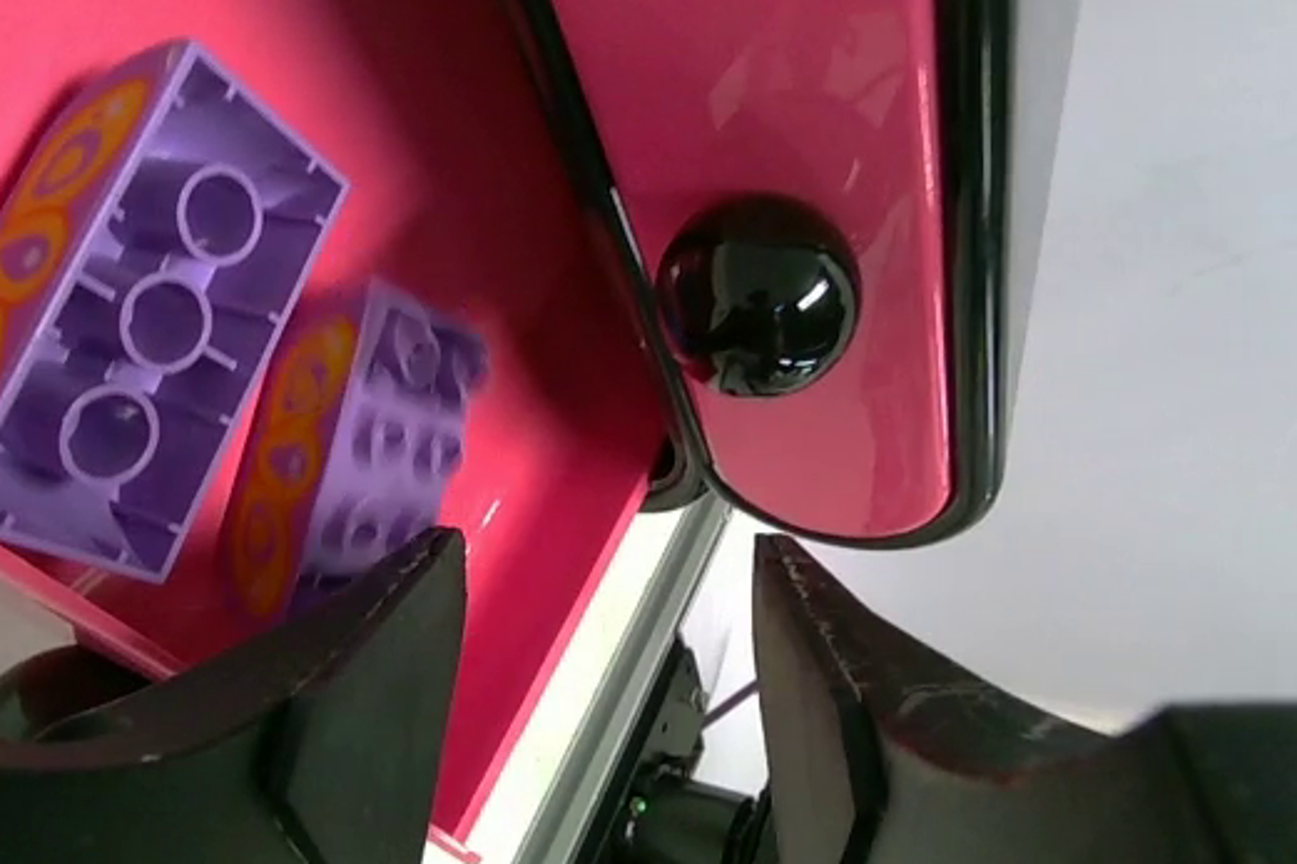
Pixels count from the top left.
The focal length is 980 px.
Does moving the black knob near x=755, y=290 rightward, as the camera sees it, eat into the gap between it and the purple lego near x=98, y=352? no
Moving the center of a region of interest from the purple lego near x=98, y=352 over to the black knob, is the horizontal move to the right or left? right
